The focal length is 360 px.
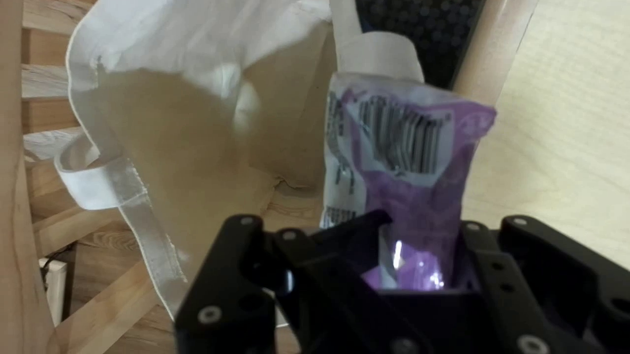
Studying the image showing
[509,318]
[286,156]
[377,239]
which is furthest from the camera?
[286,156]

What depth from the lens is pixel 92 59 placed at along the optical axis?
9.83 inches

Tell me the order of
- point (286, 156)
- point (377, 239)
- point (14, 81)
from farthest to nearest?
point (286, 156), point (14, 81), point (377, 239)

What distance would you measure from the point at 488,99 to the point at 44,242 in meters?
0.34

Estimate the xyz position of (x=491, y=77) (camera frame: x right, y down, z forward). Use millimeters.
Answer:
(123, -71, 256)

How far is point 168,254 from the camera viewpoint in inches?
10.96

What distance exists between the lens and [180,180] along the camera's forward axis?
0.35 m

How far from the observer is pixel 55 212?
27.1 centimetres

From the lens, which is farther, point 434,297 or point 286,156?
point 286,156

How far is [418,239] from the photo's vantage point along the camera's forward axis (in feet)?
0.41

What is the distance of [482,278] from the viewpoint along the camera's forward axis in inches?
3.64

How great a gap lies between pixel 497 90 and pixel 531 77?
25 mm

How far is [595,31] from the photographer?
24.6 cm

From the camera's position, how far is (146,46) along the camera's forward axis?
282mm

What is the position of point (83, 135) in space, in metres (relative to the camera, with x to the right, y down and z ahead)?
(-0.168, -0.030, 0.260)

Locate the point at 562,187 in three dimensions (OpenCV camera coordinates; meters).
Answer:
(0.189, 0.007, 0.278)

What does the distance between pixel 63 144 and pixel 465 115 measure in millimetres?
275

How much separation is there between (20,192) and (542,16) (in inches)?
14.38

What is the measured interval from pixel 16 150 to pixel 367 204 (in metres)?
0.23

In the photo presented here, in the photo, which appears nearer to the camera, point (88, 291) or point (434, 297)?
point (434, 297)

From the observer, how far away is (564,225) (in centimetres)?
28.7

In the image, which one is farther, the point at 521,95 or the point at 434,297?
the point at 521,95

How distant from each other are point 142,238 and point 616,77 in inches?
13.97
